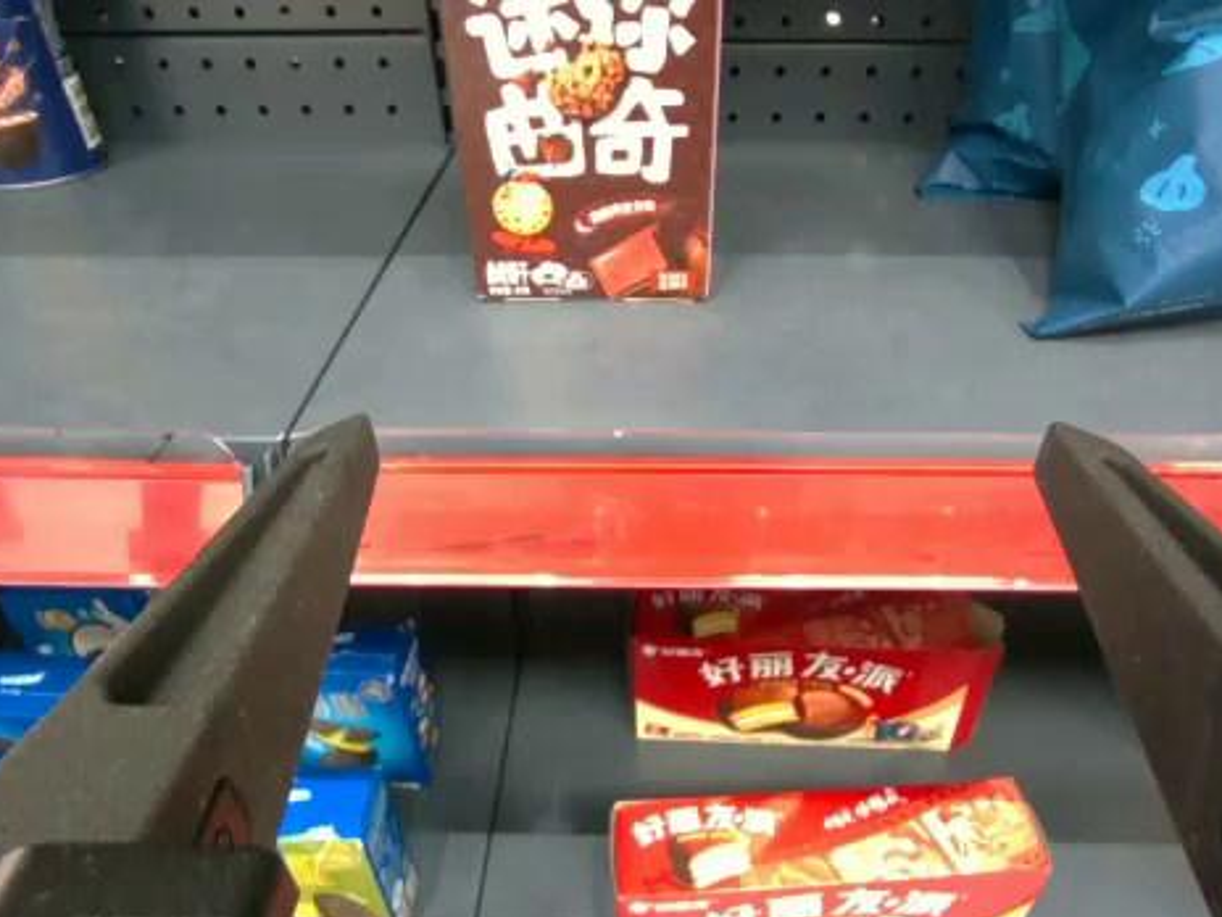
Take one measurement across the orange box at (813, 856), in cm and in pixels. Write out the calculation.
Actual span ≈ 24.7 cm
Edges: (612, 856), (1049, 856)
Span in pixels = 1049 − 612 = 437 px
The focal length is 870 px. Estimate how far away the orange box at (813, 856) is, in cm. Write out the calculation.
Depth = focal length × actual span ÷ span in pixels = 870 × 24.7 ÷ 437 = 49.2 cm
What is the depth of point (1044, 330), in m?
0.320
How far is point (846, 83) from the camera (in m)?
0.491
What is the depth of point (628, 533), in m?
0.272
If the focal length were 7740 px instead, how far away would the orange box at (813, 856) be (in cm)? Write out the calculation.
Depth = focal length × actual span ÷ span in pixels = 7740 × 24.7 ÷ 437 = 437.5 cm
